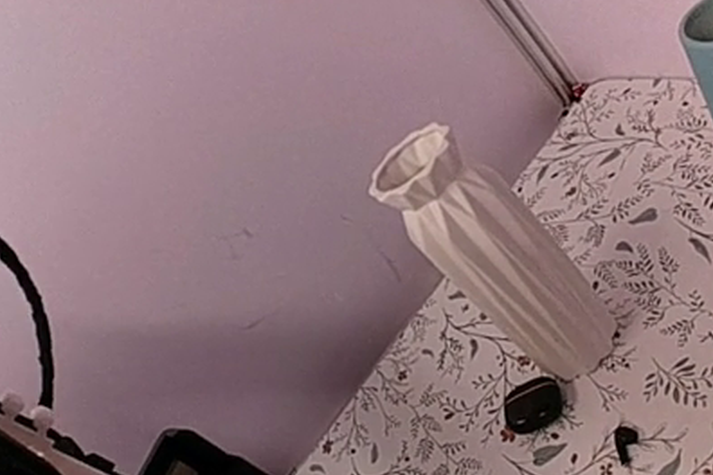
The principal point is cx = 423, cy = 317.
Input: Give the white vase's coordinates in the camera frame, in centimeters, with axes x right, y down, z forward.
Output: (2.9, -6.4, 40.4)
